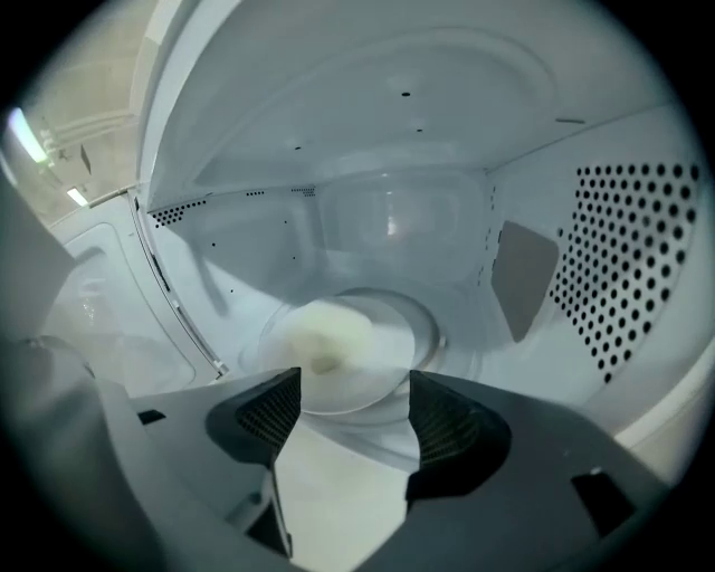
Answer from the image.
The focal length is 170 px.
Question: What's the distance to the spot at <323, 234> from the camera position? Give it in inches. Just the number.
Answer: 12.2

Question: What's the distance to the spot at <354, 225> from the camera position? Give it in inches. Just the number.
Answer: 11.0

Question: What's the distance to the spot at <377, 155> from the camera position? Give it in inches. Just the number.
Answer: 6.8

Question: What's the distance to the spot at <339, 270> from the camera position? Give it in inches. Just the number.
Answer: 12.7

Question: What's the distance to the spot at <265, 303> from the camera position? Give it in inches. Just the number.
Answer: 9.1

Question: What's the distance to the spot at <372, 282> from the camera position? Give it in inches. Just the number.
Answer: 11.2

